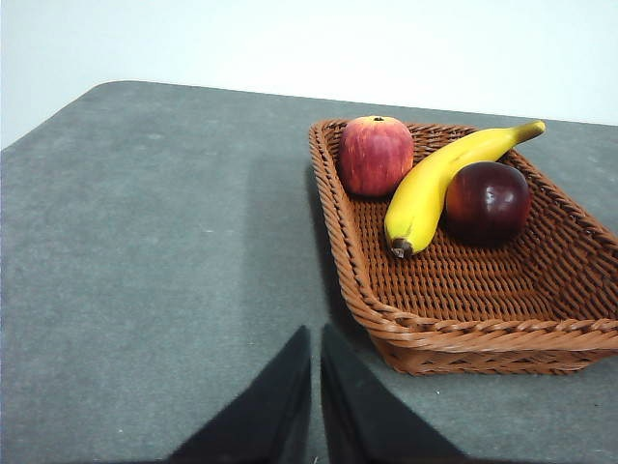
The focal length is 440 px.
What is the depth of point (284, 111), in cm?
63.4
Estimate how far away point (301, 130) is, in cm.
58.1
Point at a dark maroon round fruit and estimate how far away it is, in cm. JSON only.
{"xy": [488, 200], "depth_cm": 33.2}
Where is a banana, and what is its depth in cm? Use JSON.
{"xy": [439, 185], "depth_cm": 36.4}
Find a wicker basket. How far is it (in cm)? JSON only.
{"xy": [463, 309], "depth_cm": 30.1}
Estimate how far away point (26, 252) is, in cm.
31.6
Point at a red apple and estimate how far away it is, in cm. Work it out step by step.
Location: (376, 156)
Endpoints: (374, 197), (378, 117)
Apparent span = √((378 - 374)² + (197 - 117)²) = 80 px
Actual span ≈ 7.1 cm
Distance = focal length · actual span / apparent span = 440 · 7.1 / 80 = 39.0 cm
